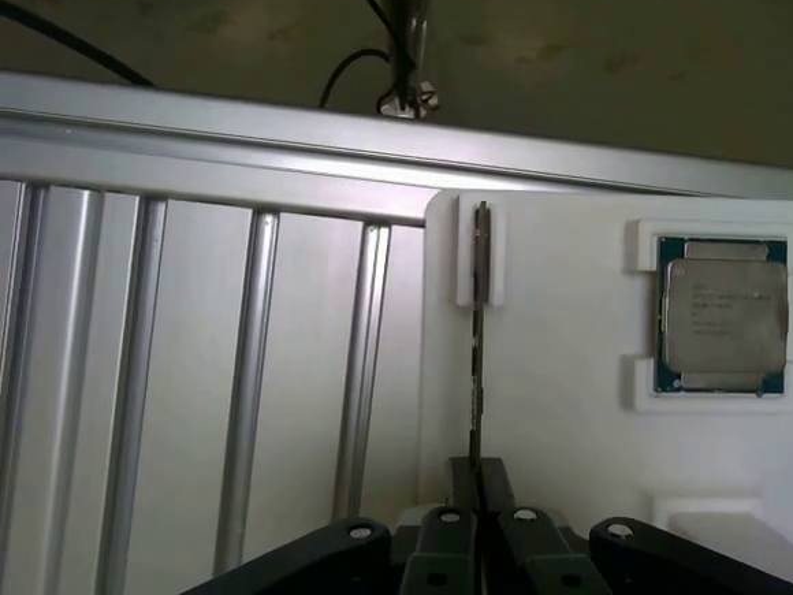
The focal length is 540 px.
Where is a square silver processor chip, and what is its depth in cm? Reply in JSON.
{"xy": [725, 307], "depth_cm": 17.4}
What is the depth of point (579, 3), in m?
1.09
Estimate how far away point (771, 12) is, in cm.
111.3
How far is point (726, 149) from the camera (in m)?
1.09
